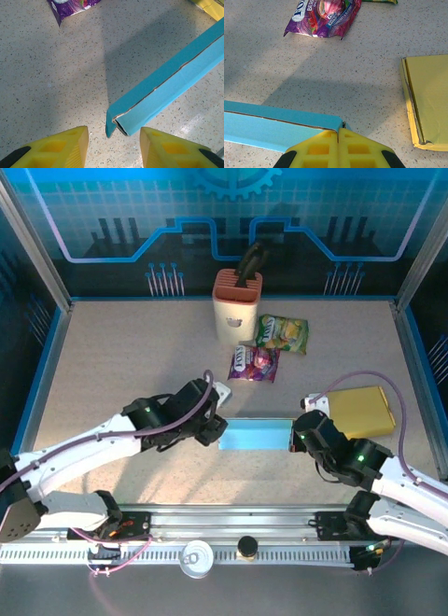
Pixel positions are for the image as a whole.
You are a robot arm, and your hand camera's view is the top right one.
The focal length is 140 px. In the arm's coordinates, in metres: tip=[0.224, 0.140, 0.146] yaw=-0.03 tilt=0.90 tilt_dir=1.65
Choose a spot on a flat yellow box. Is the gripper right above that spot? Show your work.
Flat yellow box: at (429, 101)
Spot straight below the gripper: (351, 143)
Offset right in the image ≈ 0.116 m
Offset up in the image ≈ 0.051 m
Image right, in the arm's axes = (cos(yaw), sin(yaw)) = (cos(-0.03), sin(-0.03)) = (1.000, -0.030)
Image up, in the arm's axes = (-sin(yaw), cos(yaw)) = (0.030, 1.000)
Move = offset right · image right + offset up · image up = 0.116 · (1.000, -0.030) + 0.051 · (0.030, 1.000) = (0.118, 0.048) m
Goal = tip + move = (0.224, 0.140) + (0.118, 0.048) = (0.342, 0.188) m
Length of the move = √(0.118² + 0.048²) = 0.127 m
Lined up (within 0.02 m)? 0.127 ≥ 0.02, so no
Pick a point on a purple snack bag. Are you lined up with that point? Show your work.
Purple snack bag: at (324, 16)
Spot straight below the gripper: (351, 143)
Offset right in the image ≈ -0.043 m
Offset up in the image ≈ 0.251 m
Image right, in the arm's axes = (cos(yaw), sin(yaw)) = (cos(-0.03), sin(-0.03)) = (1.000, -0.030)
Image up, in the arm's axes = (-sin(yaw), cos(yaw)) = (0.030, 1.000)
Move = offset right · image right + offset up · image up = -0.043 · (1.000, -0.030) + 0.251 · (0.030, 1.000) = (-0.035, 0.252) m
Goal = tip + move = (0.224, 0.140) + (-0.035, 0.252) = (0.189, 0.392) m
Length of the move = √((-0.035)² + 0.252²) = 0.254 m
Lined up (within 0.02 m)? 0.254 ≥ 0.02, so no
